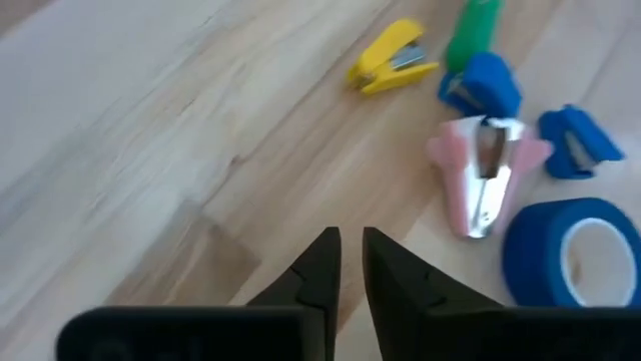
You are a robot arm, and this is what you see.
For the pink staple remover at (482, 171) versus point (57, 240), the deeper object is the pink staple remover at (482, 171).
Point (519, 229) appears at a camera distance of 15.8 centimeters.
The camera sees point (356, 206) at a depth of 14.7 centimeters.
